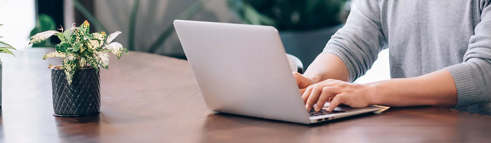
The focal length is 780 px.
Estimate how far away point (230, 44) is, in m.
1.563
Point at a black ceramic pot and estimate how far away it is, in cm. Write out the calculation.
Position in the image: (76, 93)
Opposite edges: (53, 99), (100, 87)
Span in the image = √((100 - 53)² + (99 - 87)²) = 49 px
Physical span ≈ 10.5 cm
Distance from the camera = focal length · physical span / span in the image = 780 · 10.5 / 49 = 167.1 cm
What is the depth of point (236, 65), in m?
1.595
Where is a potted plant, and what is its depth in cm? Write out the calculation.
Position in the image: (78, 68)
Opposite edges: (71, 115), (85, 20)
Span in the image = √((85 - 71)² + (115 - 20)²) = 96 px
Physical span ≈ 20.7 cm
Distance from the camera = focal length · physical span / span in the image = 780 · 20.7 / 96 = 168.2 cm
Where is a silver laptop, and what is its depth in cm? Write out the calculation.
Position in the image: (249, 73)
Opposite edges: (174, 24), (383, 109)
Span in the image = √((383 - 174)² + (109 - 24)²) = 226 px
Physical span ≈ 46.4 cm
Distance from the camera = focal length · physical span / span in the image = 780 · 46.4 / 226 = 160.1 cm
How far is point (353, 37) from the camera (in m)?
2.229
